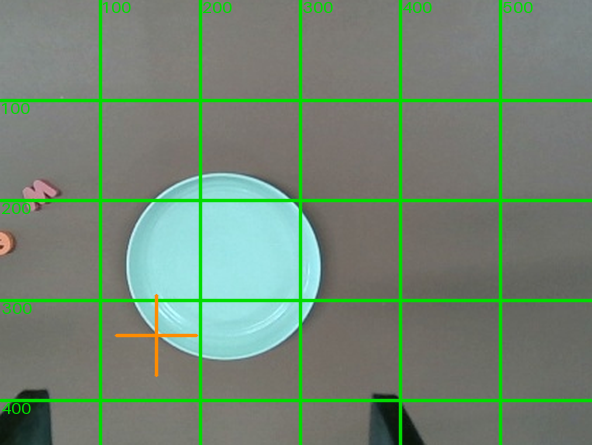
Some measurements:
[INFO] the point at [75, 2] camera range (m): 0.51
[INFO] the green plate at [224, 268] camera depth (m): 0.57
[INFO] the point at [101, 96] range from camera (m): 0.53
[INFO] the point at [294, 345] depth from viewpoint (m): 0.60
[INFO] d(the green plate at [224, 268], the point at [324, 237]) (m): 0.11
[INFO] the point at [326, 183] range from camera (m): 0.56
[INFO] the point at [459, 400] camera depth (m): 0.62
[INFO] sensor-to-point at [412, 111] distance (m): 0.55
